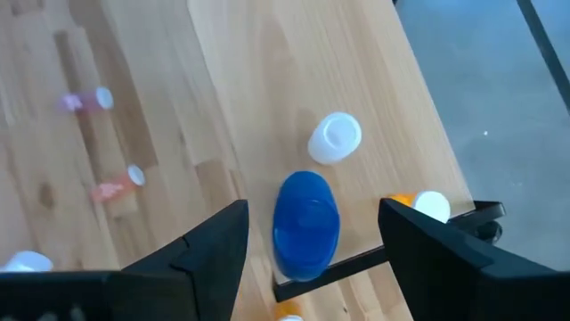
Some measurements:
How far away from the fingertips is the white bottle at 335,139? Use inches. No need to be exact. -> About 4 inches.
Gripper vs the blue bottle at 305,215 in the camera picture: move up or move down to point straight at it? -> Down.
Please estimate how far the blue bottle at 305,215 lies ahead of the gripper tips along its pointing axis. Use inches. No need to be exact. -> About 2 inches.
